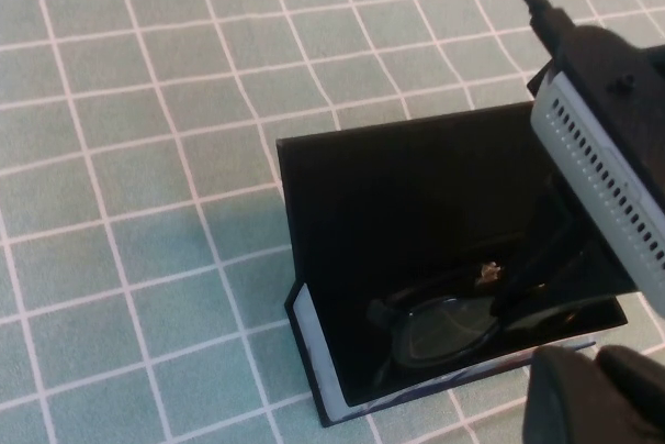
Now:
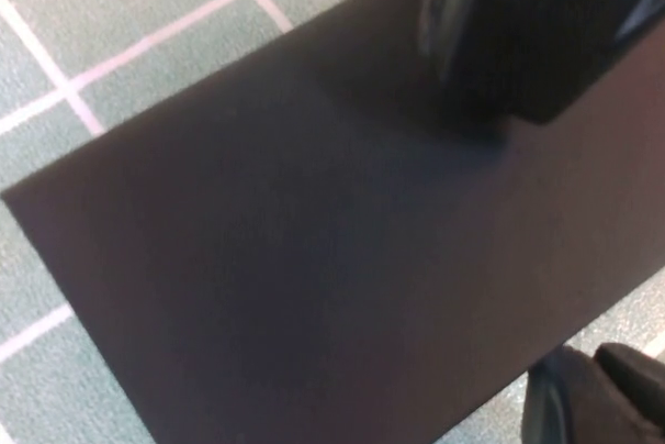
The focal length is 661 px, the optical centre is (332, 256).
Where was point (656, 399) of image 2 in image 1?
on the gripper
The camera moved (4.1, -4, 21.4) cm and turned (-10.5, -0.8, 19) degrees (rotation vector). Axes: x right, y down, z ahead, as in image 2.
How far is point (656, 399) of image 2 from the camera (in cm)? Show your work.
Same point in image 1: it moves with the camera, so can't triangulate
Depth ~ 9.1 cm
